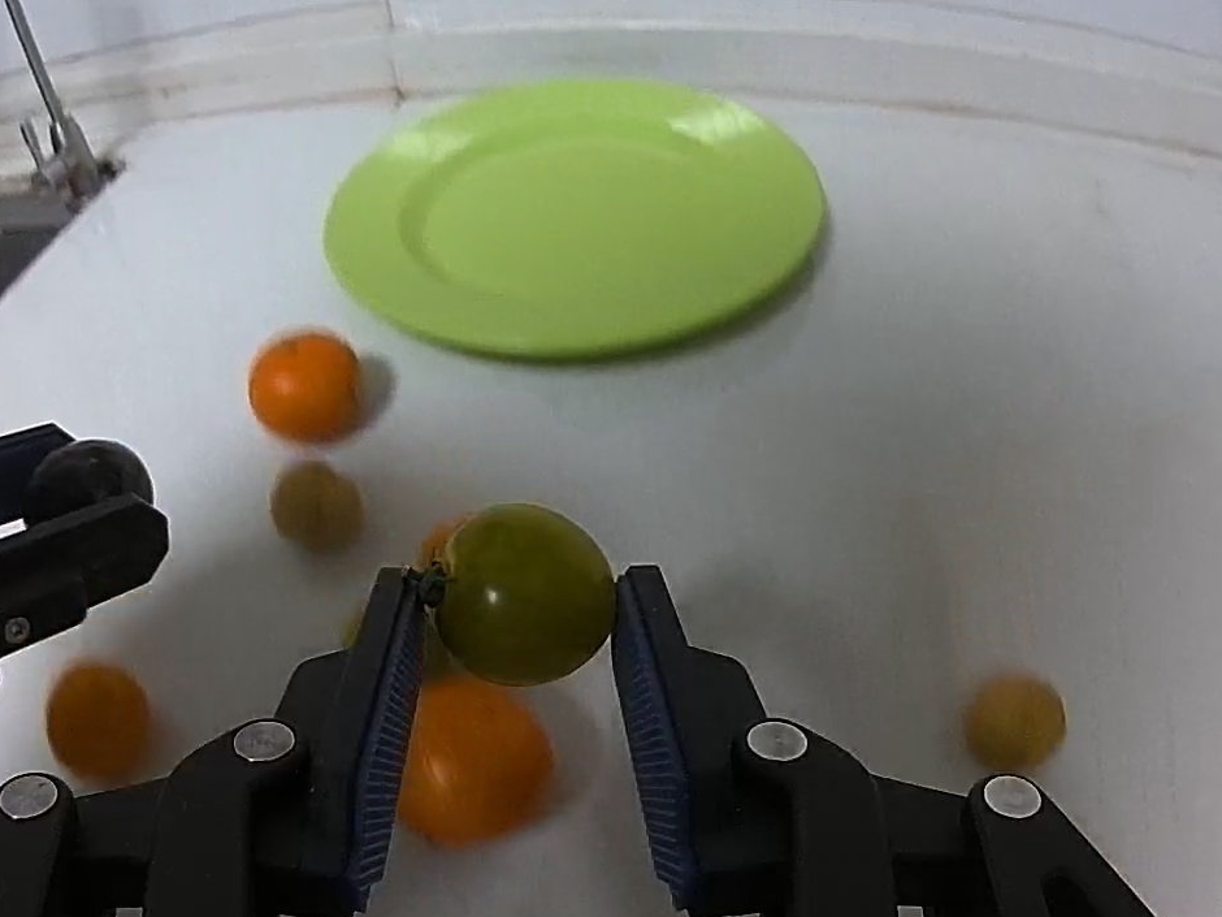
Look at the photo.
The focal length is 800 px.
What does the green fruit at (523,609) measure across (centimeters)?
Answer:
2.4
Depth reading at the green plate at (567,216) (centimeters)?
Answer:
35.4
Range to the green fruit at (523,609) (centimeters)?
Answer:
10.9
